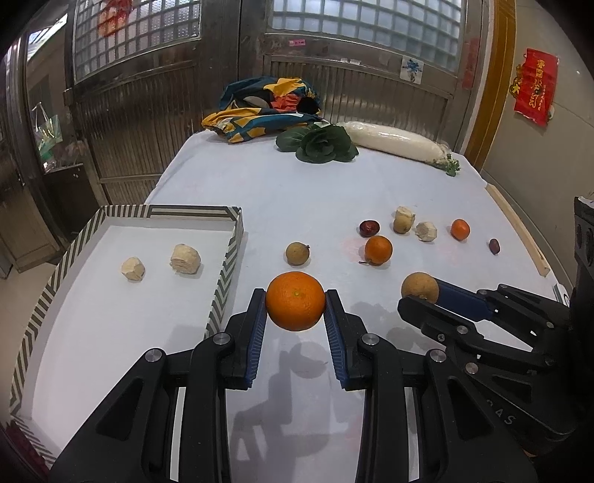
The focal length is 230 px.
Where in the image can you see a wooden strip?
(519, 228)

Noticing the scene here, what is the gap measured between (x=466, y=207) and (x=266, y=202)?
0.404m

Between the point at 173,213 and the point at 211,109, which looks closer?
the point at 173,213

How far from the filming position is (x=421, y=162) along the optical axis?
509 mm

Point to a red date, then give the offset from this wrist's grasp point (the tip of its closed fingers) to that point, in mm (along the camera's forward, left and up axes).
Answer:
(368, 227), offset (146, -94, 53)

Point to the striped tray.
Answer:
(227, 275)

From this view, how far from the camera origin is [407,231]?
0.301m

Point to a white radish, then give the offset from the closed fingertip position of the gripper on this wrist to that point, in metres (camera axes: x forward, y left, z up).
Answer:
[397,141], offset (0.347, -0.253, 0.280)

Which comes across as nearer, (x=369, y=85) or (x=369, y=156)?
(x=369, y=156)

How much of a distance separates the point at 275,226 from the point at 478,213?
0.428m

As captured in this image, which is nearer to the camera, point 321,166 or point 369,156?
point 321,166

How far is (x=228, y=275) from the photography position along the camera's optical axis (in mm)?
207

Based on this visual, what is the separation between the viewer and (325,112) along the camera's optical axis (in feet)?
2.100

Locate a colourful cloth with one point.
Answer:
(260, 108)

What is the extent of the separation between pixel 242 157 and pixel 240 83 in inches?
11.75

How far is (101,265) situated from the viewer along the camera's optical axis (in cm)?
21.4

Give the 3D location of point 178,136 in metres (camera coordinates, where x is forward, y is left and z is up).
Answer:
(0.686, 0.416, 0.384)

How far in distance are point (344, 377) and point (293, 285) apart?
5.2 centimetres

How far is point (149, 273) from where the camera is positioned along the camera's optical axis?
217 mm

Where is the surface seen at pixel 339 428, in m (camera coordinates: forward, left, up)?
(0.130, -0.035, -0.142)

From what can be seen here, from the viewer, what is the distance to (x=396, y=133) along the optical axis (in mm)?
474

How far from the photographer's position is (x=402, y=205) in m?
0.349

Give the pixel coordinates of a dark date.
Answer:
[494,245]
